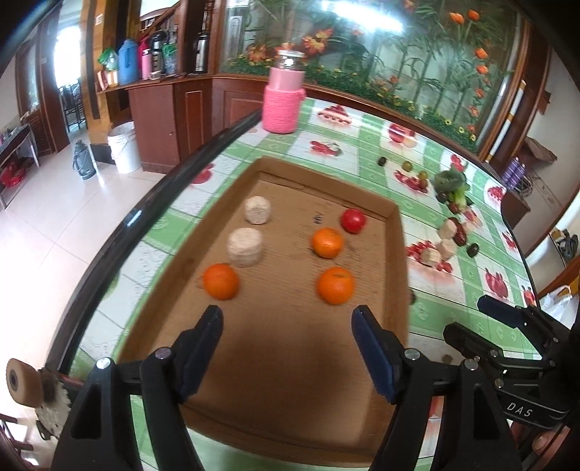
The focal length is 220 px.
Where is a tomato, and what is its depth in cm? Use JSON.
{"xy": [352, 220], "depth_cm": 25.2}
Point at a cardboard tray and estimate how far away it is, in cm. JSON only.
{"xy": [395, 254], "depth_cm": 23.5}
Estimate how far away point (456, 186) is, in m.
0.354
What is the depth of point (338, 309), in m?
0.202
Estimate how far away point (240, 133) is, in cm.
39.3
